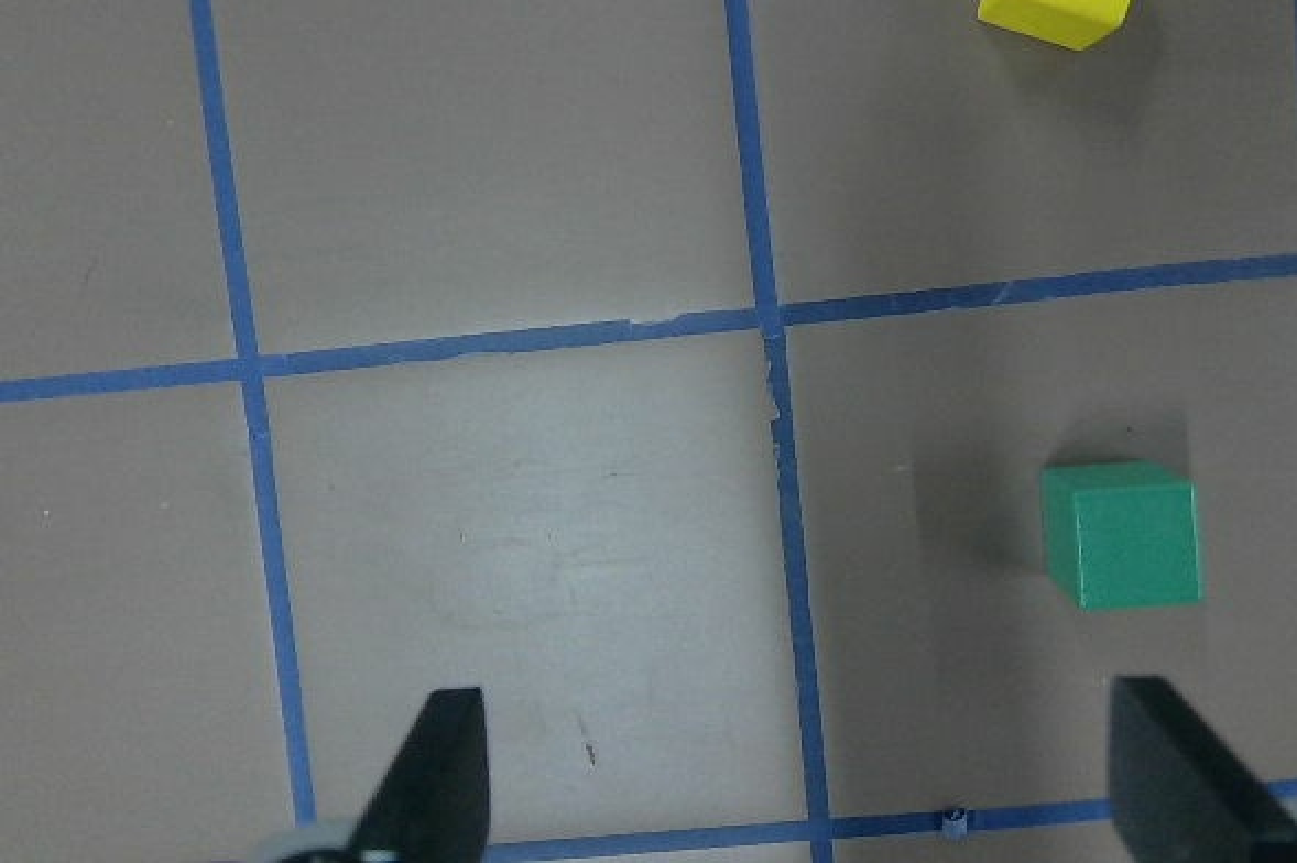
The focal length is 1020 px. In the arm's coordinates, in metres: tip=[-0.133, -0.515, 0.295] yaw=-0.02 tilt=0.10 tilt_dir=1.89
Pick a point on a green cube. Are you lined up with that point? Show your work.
Green cube: pixel (1117, 520)
Where the gripper would land: (766, 451)
Error right in the picture ~ 0.139 m
Error up in the picture ~ -0.024 m
Picture right, in the arm's axes = (cos(yaw), sin(yaw)) = (cos(-0.02), sin(-0.02)) = (1.000, -0.020)
Picture up, in the arm's axes = (-sin(yaw), cos(yaw)) = (0.020, 1.000)
Move = error right * picture right + error up * picture up = 0.139 * (1.000, -0.020) + (-0.024) * (0.020, 1.000) = (0.139, -0.027) m
New position = tip + move = (-0.133, -0.515) + (0.139, -0.027) = (0.006, -0.542) m
Distance to move = sqrt(0.139**2 + (-0.027)**2) = 0.142 m
Lined up (within 0.02 m)? 0.142 >= 0.02, so no
